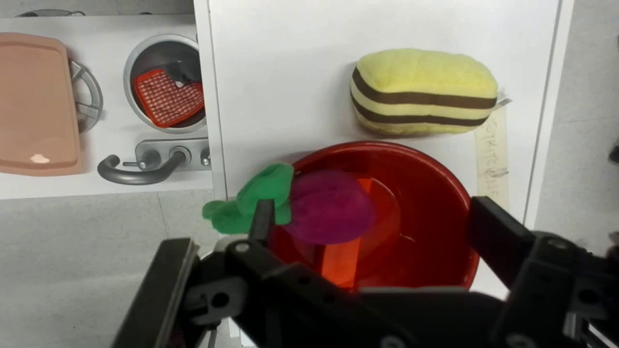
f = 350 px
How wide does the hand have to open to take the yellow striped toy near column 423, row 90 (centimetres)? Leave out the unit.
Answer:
5.1
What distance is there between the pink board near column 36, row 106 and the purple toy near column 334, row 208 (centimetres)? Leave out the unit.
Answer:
59.6
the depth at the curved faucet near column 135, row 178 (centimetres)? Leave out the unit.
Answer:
48.0
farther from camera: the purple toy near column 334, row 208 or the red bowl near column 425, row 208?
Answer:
red bowl
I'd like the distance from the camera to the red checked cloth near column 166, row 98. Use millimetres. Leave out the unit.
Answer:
610
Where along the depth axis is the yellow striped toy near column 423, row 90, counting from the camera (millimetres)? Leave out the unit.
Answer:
204
